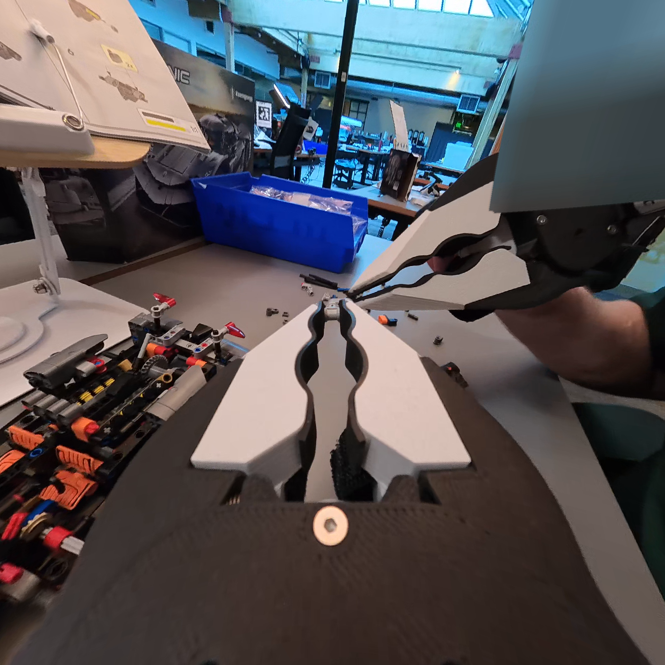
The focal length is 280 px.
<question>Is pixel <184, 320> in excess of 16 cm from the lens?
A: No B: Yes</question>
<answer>B</answer>
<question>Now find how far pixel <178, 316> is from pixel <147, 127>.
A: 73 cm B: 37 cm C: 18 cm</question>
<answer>C</answer>
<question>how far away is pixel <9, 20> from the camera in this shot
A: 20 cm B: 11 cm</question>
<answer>A</answer>
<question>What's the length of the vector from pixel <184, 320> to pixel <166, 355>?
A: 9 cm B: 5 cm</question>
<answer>A</answer>
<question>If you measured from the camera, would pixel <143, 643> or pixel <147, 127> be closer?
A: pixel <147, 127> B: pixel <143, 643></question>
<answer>B</answer>
